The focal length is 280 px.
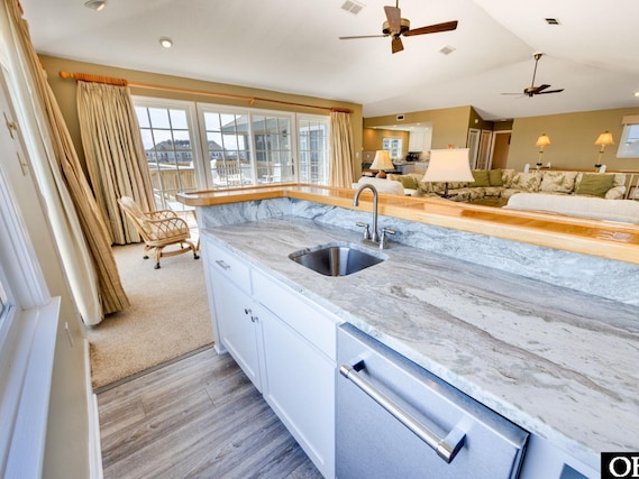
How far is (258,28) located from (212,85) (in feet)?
5.05

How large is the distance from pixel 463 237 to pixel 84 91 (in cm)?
466

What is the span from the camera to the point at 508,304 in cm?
78

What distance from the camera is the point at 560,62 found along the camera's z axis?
5.05 metres

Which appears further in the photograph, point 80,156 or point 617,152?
point 617,152

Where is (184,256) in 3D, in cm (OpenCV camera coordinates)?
(-175, 22, 373)

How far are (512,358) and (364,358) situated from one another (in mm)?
328

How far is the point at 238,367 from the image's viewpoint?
1.77m

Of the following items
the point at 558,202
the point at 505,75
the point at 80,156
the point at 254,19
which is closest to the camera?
the point at 558,202

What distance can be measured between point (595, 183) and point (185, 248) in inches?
291

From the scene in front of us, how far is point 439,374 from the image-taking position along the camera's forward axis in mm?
564

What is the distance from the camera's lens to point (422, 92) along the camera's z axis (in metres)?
6.96

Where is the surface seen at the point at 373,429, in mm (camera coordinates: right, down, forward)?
(148, 515, 752)

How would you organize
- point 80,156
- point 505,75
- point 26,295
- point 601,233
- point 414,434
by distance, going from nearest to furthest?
point 414,434 → point 601,233 → point 26,295 → point 80,156 → point 505,75

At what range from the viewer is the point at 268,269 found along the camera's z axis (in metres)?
1.08

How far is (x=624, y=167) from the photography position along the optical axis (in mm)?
6188

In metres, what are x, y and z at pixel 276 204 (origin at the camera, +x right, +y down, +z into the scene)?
(-0.29, -0.24, 1.93)

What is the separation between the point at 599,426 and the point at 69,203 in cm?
259

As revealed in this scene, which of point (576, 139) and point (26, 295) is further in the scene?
point (576, 139)

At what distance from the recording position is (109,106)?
12.3 feet

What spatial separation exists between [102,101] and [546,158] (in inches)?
376

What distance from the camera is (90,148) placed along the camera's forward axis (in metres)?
3.74

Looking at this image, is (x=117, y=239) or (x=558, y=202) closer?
(x=558, y=202)
